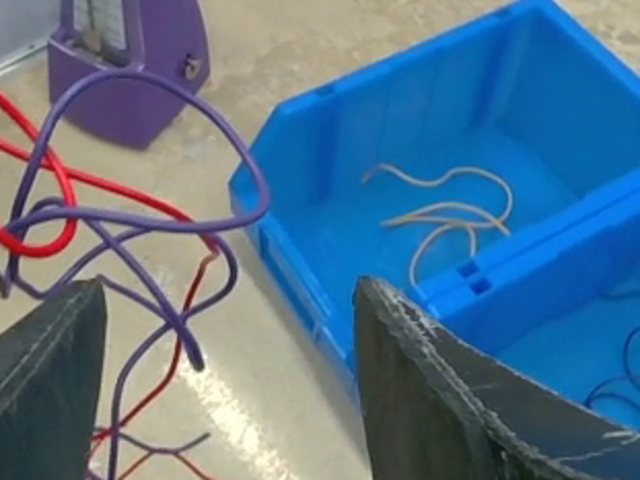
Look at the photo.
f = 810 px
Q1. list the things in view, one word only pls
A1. metronome, cables, bins, gripper

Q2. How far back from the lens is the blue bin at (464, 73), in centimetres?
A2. Roughly 55 centimetres

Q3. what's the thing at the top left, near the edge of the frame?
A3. a purple metronome

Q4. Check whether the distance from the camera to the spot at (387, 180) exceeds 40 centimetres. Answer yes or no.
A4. Yes

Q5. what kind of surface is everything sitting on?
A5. It's a smooth, shiny beige surface with some mottled patches.

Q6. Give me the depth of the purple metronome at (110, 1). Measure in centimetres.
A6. Roughly 52 centimetres

